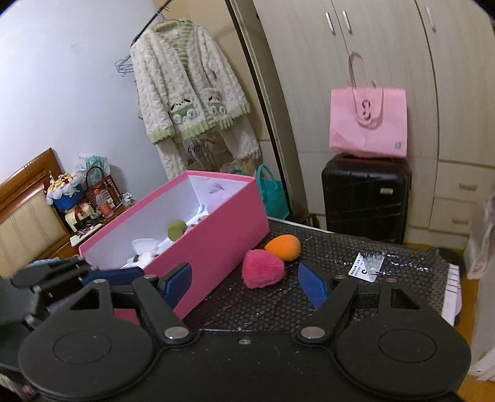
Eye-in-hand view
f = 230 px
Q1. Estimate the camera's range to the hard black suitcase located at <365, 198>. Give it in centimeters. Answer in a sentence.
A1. The camera sees the hard black suitcase located at <365, 198> at a depth of 78.5 cm.

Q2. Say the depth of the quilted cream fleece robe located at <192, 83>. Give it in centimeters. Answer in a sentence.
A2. Relative to the camera, the quilted cream fleece robe located at <192, 83> sits at a depth of 98.7 cm.

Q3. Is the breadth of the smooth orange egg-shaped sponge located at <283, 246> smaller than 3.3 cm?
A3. nope

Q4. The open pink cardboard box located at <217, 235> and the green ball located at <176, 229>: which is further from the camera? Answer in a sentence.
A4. Of the open pink cardboard box located at <217, 235> and the green ball located at <176, 229>, the one with the larger depth is the green ball.

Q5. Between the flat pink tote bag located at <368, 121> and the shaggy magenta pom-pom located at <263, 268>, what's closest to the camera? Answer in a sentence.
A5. Of the flat pink tote bag located at <368, 121> and the shaggy magenta pom-pom located at <263, 268>, the one in front from the camera's view is the shaggy magenta pom-pom.

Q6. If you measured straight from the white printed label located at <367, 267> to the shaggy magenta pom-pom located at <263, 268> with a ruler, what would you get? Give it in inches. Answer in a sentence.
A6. Measured point to point, the white printed label located at <367, 267> and the shaggy magenta pom-pom located at <263, 268> are 5.6 in apart.

